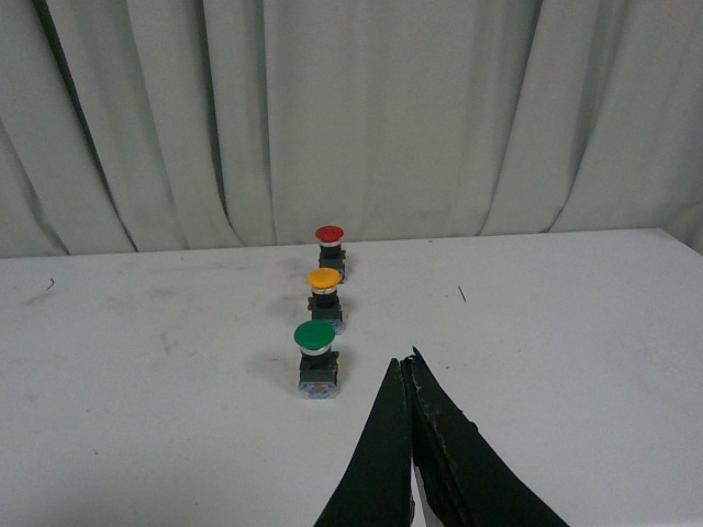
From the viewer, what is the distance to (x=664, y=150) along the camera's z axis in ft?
2.079

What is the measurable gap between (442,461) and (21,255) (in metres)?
0.836

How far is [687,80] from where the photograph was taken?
0.578 meters

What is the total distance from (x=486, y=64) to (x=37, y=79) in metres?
0.569

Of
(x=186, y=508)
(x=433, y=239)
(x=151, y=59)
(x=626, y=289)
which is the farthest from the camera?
(x=433, y=239)

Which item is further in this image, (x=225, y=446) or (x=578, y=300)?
(x=578, y=300)

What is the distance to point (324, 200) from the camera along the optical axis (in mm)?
657

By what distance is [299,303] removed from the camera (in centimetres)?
57.1

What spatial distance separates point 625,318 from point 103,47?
0.717 meters

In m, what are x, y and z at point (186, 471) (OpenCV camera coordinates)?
(-0.141, 0.172, 0.369)

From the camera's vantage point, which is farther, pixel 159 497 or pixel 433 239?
pixel 433 239

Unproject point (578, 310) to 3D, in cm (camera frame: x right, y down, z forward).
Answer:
(28.3, 5.2, 54.5)

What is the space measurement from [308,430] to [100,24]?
524 mm

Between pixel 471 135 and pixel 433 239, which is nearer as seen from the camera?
pixel 471 135

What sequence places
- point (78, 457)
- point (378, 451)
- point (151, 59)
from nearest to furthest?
point (378, 451)
point (78, 457)
point (151, 59)

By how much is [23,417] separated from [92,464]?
109 mm

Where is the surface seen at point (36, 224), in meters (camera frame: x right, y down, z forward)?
(-0.486, -0.068, 0.667)

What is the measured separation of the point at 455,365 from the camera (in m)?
0.468

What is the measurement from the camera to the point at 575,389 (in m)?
0.435

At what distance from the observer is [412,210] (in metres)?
0.675

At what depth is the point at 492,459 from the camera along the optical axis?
0.068 m

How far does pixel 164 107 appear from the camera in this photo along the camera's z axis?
55.8cm

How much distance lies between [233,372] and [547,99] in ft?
1.725
